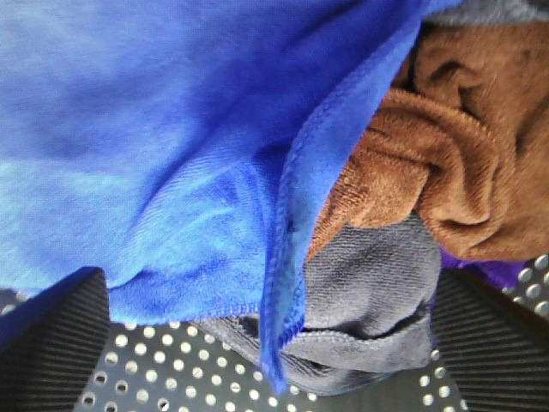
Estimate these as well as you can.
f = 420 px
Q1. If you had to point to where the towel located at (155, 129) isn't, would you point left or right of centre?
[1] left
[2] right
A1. 2

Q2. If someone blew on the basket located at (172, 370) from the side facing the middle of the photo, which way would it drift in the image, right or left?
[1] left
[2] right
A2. 1

